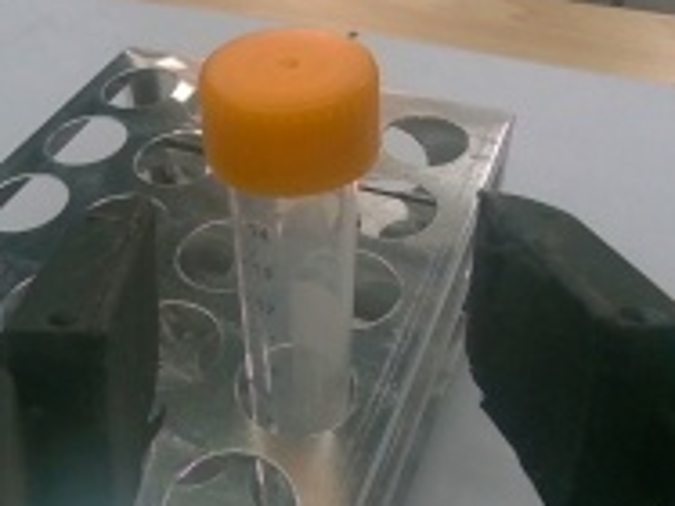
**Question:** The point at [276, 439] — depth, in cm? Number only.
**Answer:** 12

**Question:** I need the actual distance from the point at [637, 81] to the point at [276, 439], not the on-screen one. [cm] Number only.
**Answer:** 26

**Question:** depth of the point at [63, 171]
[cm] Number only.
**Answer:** 17

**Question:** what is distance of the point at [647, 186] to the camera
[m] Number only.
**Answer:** 0.28

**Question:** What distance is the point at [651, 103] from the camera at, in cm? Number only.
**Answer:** 31

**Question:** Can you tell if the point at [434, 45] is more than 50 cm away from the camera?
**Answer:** no

